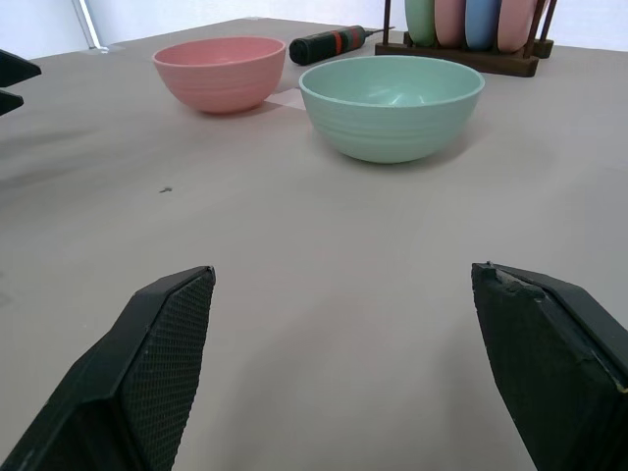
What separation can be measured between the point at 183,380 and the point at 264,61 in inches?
12.77

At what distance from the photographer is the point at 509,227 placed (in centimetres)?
22.3

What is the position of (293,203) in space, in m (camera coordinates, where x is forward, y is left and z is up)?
(0.254, 0.010, 0.021)

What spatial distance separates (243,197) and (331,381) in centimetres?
15.6

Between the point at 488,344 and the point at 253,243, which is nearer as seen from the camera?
the point at 488,344

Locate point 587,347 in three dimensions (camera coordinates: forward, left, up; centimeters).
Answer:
(6.1, -4.4, -1.8)

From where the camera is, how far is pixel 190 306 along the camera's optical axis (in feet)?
0.279

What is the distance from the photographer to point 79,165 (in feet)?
1.038

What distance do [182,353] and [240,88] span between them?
1.041 feet

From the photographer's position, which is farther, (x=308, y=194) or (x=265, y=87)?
(x=265, y=87)

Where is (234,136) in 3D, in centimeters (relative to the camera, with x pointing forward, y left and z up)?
(34.7, 6.7, 8.8)

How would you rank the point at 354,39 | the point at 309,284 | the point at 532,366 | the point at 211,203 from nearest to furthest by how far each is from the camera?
the point at 532,366 < the point at 309,284 < the point at 211,203 < the point at 354,39

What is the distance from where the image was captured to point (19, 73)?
0.296 meters

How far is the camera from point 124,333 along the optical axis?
0.066m

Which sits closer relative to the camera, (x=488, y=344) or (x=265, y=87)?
(x=488, y=344)

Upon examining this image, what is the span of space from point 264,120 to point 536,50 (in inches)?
15.73

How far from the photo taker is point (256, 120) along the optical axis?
37.7cm

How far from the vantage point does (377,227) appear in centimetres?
22.8

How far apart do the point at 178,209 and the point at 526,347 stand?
22.5cm

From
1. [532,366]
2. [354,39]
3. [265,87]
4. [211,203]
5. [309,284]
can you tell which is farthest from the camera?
[354,39]

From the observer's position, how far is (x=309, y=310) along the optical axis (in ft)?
0.573

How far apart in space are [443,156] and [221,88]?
20.0cm

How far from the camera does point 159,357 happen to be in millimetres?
67
